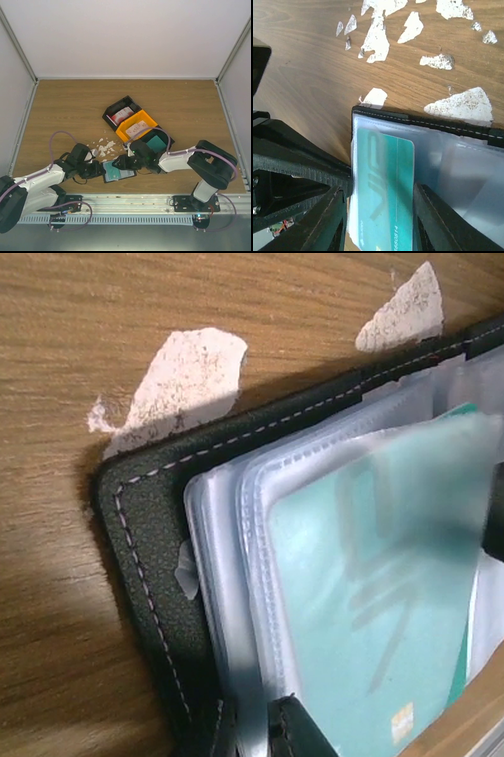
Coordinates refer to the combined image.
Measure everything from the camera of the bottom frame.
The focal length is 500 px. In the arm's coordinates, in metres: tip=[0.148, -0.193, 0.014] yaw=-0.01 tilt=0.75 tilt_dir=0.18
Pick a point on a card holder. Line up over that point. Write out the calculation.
Card holder: pixel (142, 533)
Spot straight below the gripper: (251, 728)
Offset right in the picture: about -0.017 m
Offset up in the picture: about 0.042 m
Picture right, in the arm's axes = (cos(yaw), sin(yaw)) = (cos(-0.01), sin(-0.01)) = (1.000, -0.010)
Picture up, in the arm's axes = (-sin(yaw), cos(yaw)) = (0.010, 1.000)
Move = offset right * picture right + offset up * picture up = -0.017 * (1.000, -0.010) + 0.042 * (0.010, 1.000) = (-0.017, 0.042) m
New position = tip + move = (0.148, -0.193) + (-0.017, 0.042) = (0.131, -0.151) m
Distance to move = sqrt((-0.017)^2 + 0.042^2) = 0.045 m
Lined up before moving (within 0.02 m)? 0.045 >= 0.02, so no
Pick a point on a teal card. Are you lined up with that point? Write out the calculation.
Teal card: pixel (376, 623)
Spot straight below the gripper: (251, 728)
Offset right in the picture: about 0.032 m
Offset up in the picture: about 0.013 m
Picture right, in the arm's axes = (cos(yaw), sin(yaw)) = (cos(-0.01), sin(-0.01)) = (1.000, -0.010)
Picture up, in the arm's axes = (-sin(yaw), cos(yaw)) = (0.010, 1.000)
Move = offset right * picture right + offset up * picture up = 0.032 * (1.000, -0.010) + 0.013 * (0.010, 1.000) = (0.032, 0.013) m
New position = tip + move = (0.148, -0.193) + (0.032, 0.013) = (0.180, -0.180) m
Distance to move = sqrt(0.032^2 + 0.013^2) = 0.035 m
Lined up (within 0.02 m)? 0.035 >= 0.02, so no
